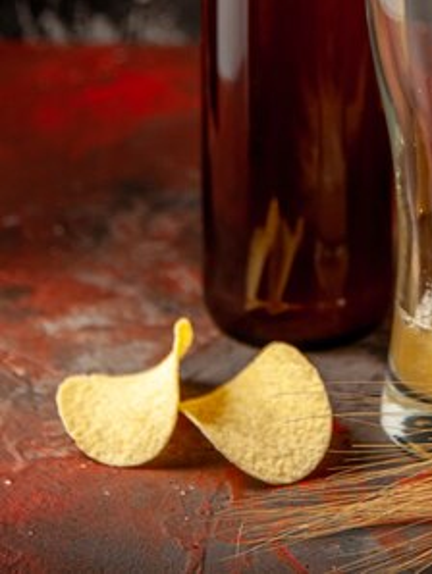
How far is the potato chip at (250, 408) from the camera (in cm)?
98.7
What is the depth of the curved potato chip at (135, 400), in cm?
98.9
